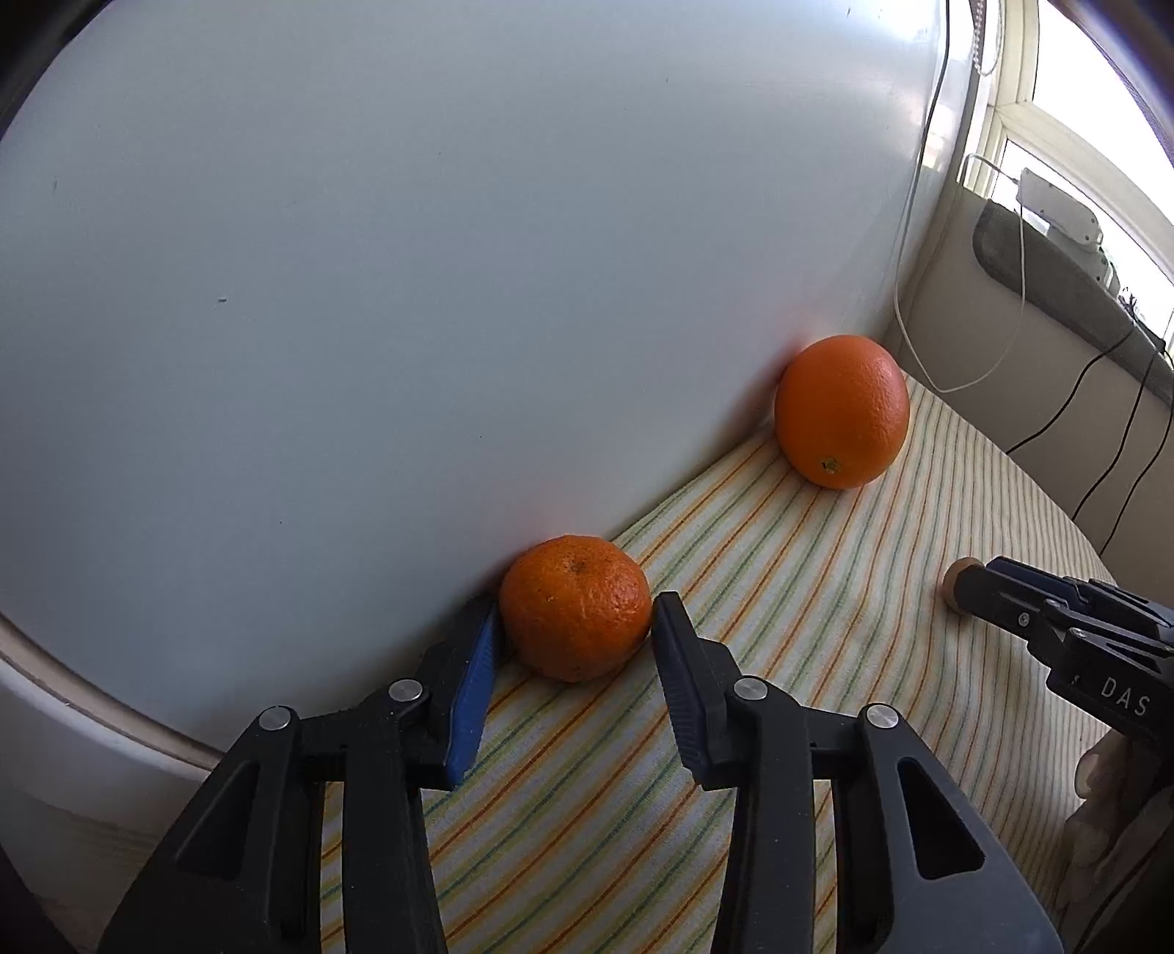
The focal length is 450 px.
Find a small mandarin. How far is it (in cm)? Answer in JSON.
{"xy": [577, 618], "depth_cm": 9.7}
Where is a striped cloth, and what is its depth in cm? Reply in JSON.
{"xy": [807, 660], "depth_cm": 11.7}
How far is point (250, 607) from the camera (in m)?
0.061
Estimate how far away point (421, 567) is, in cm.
8.8
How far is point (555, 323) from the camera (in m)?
0.076
